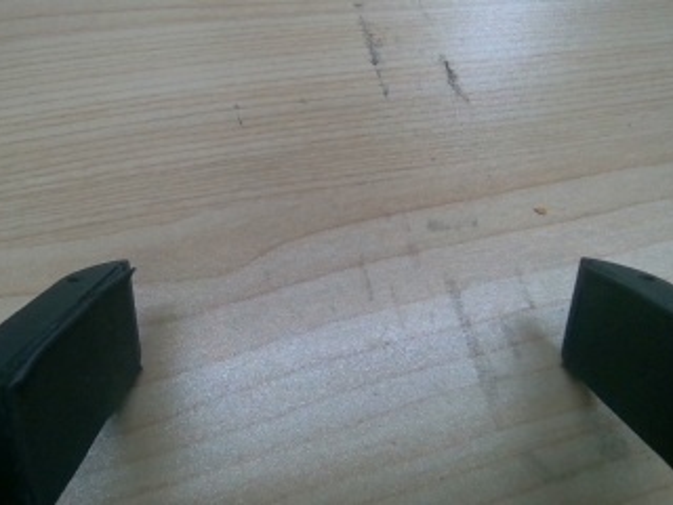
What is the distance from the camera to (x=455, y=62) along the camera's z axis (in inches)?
5.57

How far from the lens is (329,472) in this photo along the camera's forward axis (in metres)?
0.088

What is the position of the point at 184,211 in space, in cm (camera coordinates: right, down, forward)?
(-3.9, -1.0, 11.3)

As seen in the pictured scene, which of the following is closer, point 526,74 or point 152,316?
point 152,316

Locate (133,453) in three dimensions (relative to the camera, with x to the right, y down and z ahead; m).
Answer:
(-0.040, 0.040, 0.087)

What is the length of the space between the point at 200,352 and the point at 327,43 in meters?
0.102

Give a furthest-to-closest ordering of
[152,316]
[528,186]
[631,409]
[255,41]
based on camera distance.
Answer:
1. [255,41]
2. [528,186]
3. [152,316]
4. [631,409]

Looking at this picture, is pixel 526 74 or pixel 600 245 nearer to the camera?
pixel 600 245

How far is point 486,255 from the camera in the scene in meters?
0.112

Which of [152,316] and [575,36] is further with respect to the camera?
[575,36]

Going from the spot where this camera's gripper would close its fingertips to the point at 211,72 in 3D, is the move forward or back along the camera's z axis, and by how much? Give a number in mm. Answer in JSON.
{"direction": "forward", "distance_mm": 21}

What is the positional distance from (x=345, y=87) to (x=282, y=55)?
23 mm

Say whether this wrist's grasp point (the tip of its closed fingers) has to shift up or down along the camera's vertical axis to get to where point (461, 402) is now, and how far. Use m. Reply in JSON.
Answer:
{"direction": "down", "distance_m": 0.024}

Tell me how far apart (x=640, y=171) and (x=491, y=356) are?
0.069 metres

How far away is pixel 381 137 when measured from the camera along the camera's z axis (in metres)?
0.127

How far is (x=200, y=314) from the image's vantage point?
10.1 centimetres

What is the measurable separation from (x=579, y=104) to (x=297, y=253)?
0.094m

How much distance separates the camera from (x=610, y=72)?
14.3 cm

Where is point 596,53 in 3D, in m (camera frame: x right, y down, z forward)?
(0.080, -0.062, 0.146)

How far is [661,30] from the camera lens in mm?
152

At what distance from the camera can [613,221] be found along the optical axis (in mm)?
118

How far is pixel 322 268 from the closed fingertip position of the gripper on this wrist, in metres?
0.009

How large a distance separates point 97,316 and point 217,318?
0.033m

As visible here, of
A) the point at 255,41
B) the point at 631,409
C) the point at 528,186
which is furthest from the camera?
the point at 255,41

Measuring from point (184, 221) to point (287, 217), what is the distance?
0.026m

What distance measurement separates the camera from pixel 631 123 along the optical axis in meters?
0.134

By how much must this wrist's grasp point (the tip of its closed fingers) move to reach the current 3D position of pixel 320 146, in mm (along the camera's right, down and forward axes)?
(-6, -36, 10)
